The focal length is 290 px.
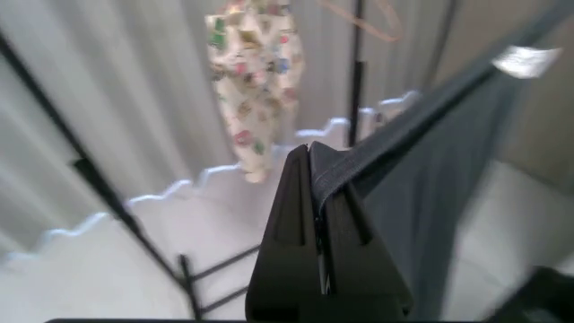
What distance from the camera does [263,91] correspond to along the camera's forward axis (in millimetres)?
678

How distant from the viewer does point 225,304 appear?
42.41 inches

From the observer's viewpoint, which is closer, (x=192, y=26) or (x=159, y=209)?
(x=192, y=26)

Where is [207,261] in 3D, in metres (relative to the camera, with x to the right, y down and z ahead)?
(-0.321, 0.407, 1.212)

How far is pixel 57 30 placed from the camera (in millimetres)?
940

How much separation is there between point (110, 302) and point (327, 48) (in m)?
1.461

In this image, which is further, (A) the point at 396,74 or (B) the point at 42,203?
(A) the point at 396,74

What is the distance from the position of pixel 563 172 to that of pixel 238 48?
4.979ft

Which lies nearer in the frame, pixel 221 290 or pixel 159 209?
pixel 221 290

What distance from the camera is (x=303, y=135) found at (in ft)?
5.679

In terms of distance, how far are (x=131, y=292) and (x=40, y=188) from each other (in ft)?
1.925

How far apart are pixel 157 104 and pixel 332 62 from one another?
0.875 metres

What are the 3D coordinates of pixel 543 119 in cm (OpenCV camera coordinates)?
(112.9, -19.2, 125.6)

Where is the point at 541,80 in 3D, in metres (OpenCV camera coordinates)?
(1.080, -0.352, 1.214)

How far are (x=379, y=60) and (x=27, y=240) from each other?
6.440 ft

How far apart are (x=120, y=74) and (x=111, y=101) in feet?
0.400

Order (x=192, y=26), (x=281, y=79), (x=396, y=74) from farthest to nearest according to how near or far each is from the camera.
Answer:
(x=396, y=74) → (x=192, y=26) → (x=281, y=79)

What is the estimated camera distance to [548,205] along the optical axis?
124.1 cm

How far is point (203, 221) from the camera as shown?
1.363 metres

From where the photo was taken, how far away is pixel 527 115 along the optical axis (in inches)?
51.30

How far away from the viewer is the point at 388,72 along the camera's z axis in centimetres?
175.2

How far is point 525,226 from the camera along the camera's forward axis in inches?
46.50

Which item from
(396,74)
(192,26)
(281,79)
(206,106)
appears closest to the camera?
(281,79)
